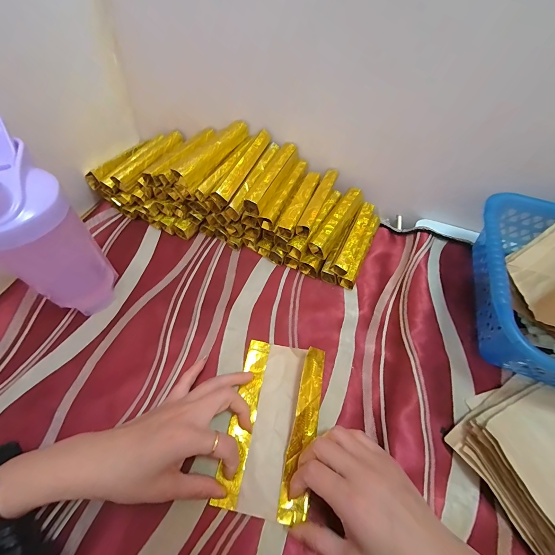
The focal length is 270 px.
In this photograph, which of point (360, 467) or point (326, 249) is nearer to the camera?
point (360, 467)

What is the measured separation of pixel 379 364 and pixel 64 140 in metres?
0.51

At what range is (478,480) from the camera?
248mm

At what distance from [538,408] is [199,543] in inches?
13.57

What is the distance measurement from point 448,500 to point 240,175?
403 millimetres

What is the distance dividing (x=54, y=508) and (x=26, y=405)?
0.10 m

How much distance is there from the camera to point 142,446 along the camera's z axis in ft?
0.70

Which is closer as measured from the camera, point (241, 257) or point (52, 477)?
point (52, 477)

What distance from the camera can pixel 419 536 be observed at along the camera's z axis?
7.51 inches

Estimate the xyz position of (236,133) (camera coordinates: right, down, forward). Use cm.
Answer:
(-5.8, -20.4, 38.8)

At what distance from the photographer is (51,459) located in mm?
214

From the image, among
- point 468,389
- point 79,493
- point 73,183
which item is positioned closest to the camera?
point 79,493

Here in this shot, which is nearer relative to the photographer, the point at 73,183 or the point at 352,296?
the point at 352,296

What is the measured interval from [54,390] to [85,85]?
39.3 cm

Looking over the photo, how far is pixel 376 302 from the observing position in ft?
1.19

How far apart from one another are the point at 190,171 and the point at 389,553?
0.40 m

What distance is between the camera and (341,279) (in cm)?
37.0

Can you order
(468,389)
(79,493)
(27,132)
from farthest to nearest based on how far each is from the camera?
(27,132) → (468,389) → (79,493)

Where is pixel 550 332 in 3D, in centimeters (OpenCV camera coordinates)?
(28.4, 5.7, 28.5)

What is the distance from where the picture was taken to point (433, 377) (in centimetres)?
29.5

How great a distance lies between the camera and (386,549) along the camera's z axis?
184 mm

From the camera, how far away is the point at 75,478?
203 mm

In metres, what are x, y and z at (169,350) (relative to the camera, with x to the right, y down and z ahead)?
(-0.123, 0.083, 0.313)
